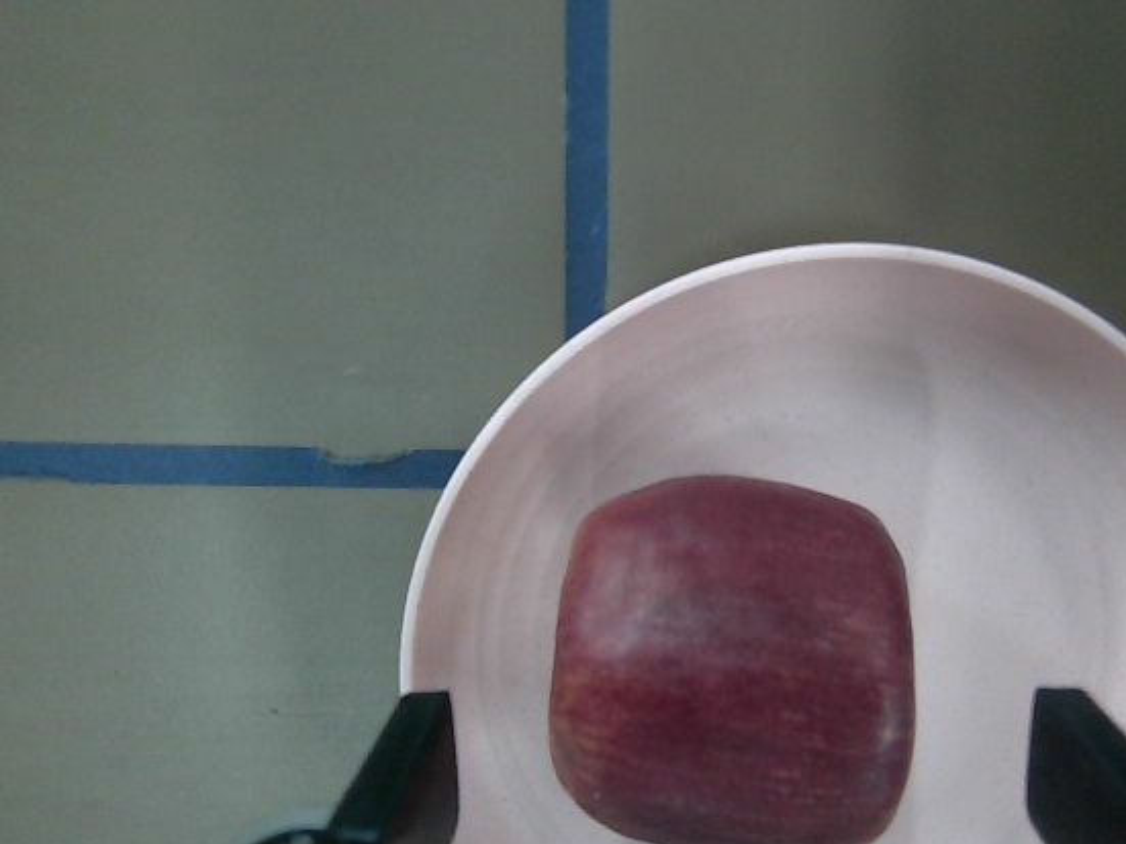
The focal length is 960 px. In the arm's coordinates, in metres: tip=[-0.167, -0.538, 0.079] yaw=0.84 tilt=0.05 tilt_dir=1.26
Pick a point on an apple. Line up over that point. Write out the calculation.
Apple: at (732, 683)
Going straight down, the gripper lands at: (738, 714)
Error right in the image ≈ -0.001 m
Error up in the image ≈ 0.004 m
Image right, in the arm's axes = (cos(yaw), sin(yaw)) = (cos(0.84), sin(0.84)) = (0.667, 0.745)
Image up, in the arm's axes = (-sin(yaw), cos(yaw)) = (-0.745, 0.667)
Move = error right × image right + error up × image up = -0.001 × (0.667, 0.745) + 0.004 × (-0.745, 0.667) = (-0.004, 0.002) m
Goal = tip + move = (-0.167, -0.538) + (-0.004, 0.002) = (-0.171, -0.536) m
Length of the move = √((-0.004)² + 0.002²) = 0.004 m
Lined up before moving (within 0.02 m)? 0.004 < 0.02, so yes
